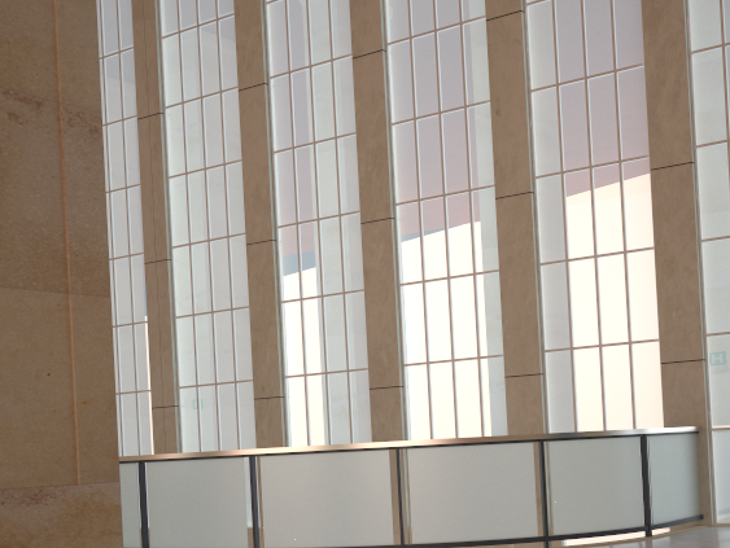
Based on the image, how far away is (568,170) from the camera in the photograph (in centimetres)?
2192

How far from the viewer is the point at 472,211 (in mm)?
23180

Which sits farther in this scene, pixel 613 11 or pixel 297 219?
pixel 297 219

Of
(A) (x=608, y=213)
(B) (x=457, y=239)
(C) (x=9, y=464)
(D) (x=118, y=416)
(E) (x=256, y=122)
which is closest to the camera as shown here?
(C) (x=9, y=464)

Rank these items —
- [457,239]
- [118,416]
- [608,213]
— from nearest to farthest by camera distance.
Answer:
[608,213], [457,239], [118,416]

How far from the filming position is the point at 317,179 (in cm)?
2568

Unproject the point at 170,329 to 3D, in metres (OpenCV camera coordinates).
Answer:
(-4.60, 1.36, 27.89)

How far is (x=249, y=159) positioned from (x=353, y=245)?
3.53 m

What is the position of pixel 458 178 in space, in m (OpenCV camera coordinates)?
(1.89, -1.91, 23.47)

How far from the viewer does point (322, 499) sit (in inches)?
681

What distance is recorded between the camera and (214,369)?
2707 centimetres

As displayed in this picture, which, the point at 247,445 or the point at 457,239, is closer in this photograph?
the point at 457,239

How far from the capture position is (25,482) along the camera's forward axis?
12.0 m

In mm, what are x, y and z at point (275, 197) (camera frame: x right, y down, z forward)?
(-1969, -1665, 26374)

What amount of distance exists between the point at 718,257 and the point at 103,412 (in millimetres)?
11668

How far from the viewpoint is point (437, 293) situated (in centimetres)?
2351

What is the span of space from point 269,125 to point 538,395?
9.20 metres

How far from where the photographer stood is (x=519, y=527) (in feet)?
55.3

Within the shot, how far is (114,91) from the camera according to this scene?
29.9m

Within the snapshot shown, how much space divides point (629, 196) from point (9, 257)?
1231 centimetres

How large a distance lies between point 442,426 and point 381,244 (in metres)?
4.06

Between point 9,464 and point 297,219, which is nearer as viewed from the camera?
point 9,464

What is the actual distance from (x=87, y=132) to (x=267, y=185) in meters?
13.1
